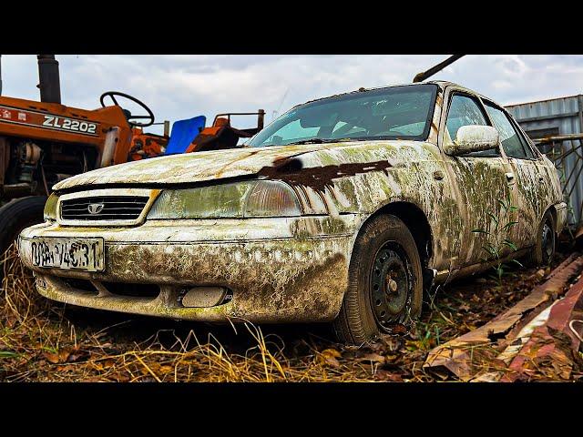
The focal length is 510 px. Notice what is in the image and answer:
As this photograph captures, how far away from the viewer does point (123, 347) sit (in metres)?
2.49

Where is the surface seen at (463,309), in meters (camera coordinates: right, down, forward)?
(1.06, 0.57, 3.15)

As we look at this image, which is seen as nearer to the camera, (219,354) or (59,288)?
(219,354)

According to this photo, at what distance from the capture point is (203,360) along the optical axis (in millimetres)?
2240

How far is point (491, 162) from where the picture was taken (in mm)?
3617

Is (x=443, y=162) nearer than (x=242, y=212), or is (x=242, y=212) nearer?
(x=242, y=212)

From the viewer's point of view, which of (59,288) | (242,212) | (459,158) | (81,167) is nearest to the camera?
(242,212)

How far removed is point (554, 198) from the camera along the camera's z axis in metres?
4.79

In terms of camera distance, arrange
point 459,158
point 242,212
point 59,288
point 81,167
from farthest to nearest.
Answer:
1. point 81,167
2. point 459,158
3. point 59,288
4. point 242,212

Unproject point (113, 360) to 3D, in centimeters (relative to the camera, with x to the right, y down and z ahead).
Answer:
(-82, 65, 234)

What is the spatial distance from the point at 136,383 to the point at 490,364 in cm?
138

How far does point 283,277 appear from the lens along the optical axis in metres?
2.11

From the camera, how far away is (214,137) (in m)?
5.58

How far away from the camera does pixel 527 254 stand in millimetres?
4371

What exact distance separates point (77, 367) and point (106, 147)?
311 centimetres

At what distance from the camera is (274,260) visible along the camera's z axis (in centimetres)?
209

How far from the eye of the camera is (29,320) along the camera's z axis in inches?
117

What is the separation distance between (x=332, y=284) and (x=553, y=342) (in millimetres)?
921

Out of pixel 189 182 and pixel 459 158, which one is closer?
pixel 189 182

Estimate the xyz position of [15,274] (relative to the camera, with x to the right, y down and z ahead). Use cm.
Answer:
(-181, 37, 334)

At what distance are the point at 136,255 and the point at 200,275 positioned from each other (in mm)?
314

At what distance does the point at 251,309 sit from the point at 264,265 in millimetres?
197

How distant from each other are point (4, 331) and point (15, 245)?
30.4 inches
